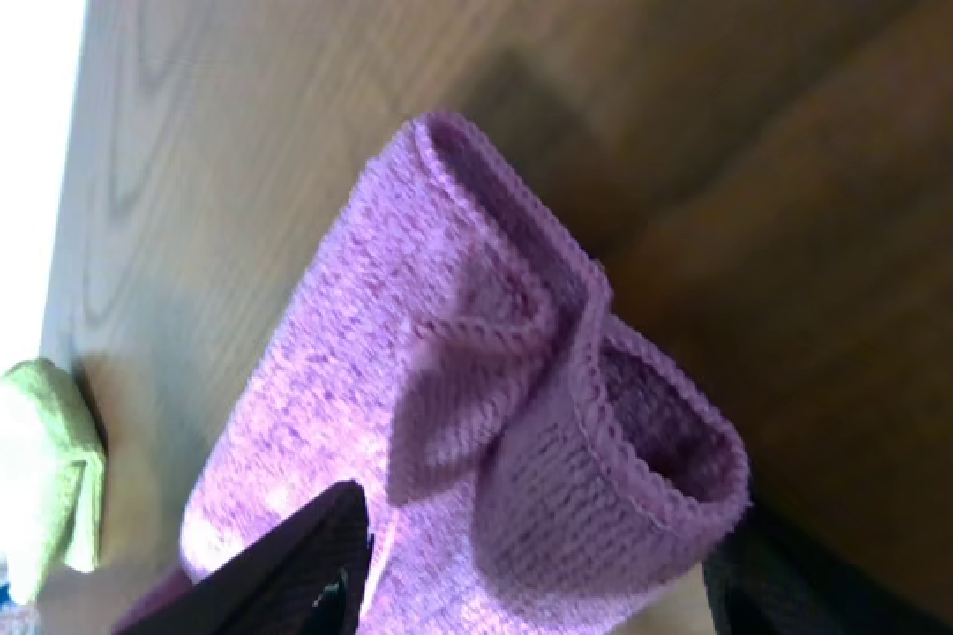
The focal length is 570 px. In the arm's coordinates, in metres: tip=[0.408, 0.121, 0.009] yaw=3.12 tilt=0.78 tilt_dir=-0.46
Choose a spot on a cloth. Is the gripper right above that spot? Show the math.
Cloth: at (37, 438)
Spot straight below the gripper: (528, 524)
Offset right in the picture ≈ -0.434 m
Offset up in the picture ≈ -0.086 m (measured in the arm's xy plane; from this camera angle, the point appears above the landing spot)
Picture right, in the arm's axes = (cos(yaw), sin(yaw)) = (cos(3.12), sin(3.12)) = (-1.000, 0.022)
Picture up, in the arm's axes = (-sin(yaw), cos(yaw)) = (-0.022, -1.000)
Move = offset right × picture right + offset up × picture up = -0.434 × (-1.000, 0.022) + (-0.086) × (-0.022, -1.000) = (0.436, 0.076) m
Goal = tip + move = (0.408, 0.121) + (0.436, 0.076) = (0.844, 0.197) m
Length of the move = √(0.436² + 0.076²) = 0.443 m
Lined up (within 0.02 m)? 0.443 ≥ 0.02, so no
